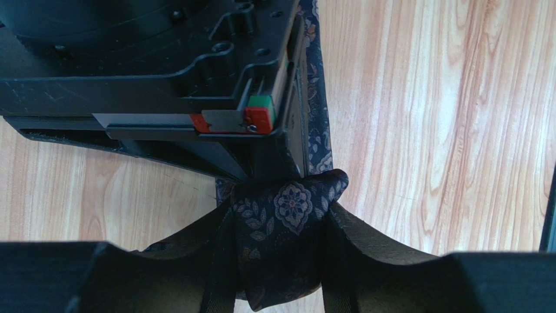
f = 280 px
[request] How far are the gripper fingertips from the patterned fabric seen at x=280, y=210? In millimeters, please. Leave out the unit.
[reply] 42
